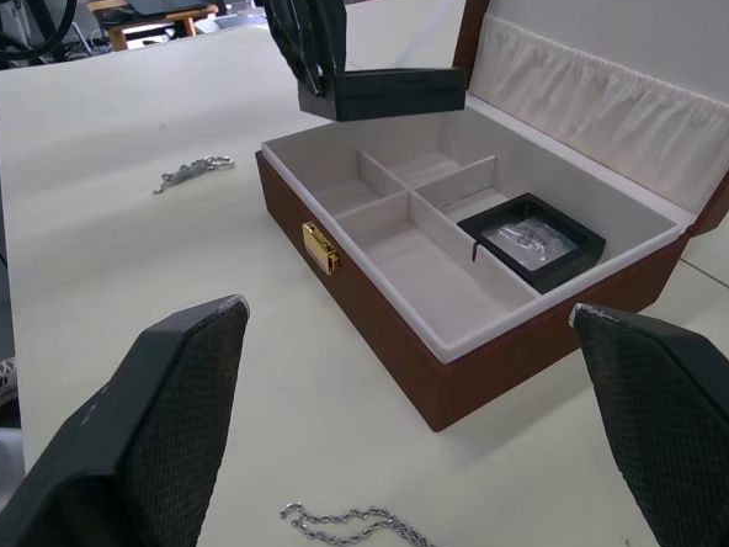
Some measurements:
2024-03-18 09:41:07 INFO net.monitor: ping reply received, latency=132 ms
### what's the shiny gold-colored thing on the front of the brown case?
it's a metal clasp.

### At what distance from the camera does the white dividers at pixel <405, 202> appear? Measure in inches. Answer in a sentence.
Looking through the camera, the white dividers at pixel <405, 202> is about 13.0 inches away.

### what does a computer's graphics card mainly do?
renders images for the display

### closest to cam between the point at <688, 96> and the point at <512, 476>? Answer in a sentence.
Looking at the point at <688, 96> and the point at <512, 476>, what sits nearer the lens is the point at <512, 476>.

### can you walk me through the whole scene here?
an open brown case with a pale lining and several compartments sits on a white table, with a black square frame resting inside it. silver chains lie on the table nearby, and another black piece is up above the case. two dark textured gripper fingers come in from the lower left and right.

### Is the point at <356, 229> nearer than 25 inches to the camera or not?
yes

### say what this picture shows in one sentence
a gripper's view of an open, divided brown case on a white table with some chains lying around it.

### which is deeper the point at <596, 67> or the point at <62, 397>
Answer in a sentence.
Between the point at <596, 67> and the point at <62, 397>, the one lying at greater depth is the point at <596, 67>.

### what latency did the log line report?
the reported latency was 132 ms.

